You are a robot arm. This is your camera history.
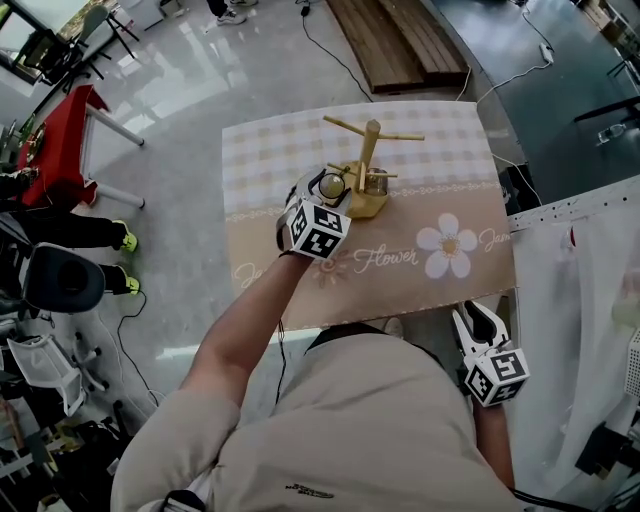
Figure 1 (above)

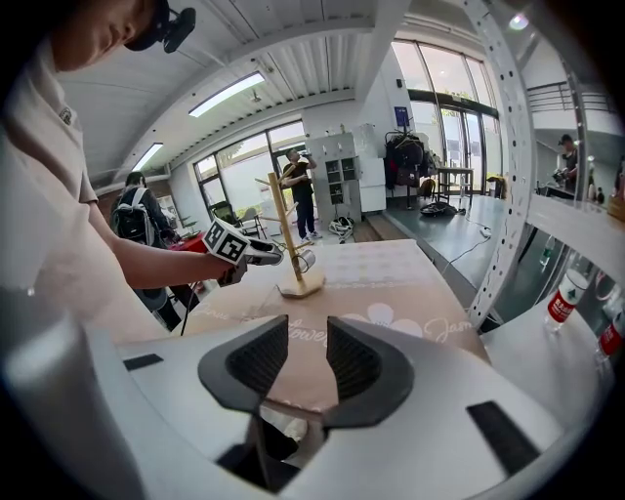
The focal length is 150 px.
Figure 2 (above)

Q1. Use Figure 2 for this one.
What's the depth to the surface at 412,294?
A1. 0.33 metres.

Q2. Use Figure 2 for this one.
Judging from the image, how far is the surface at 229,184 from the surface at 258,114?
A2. 2.00 metres.

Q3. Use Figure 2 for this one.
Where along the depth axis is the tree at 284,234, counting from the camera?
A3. 0.40 metres.

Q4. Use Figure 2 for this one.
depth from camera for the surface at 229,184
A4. 3.71 metres.

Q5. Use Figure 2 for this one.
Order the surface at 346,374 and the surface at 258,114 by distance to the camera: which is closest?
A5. The surface at 346,374.

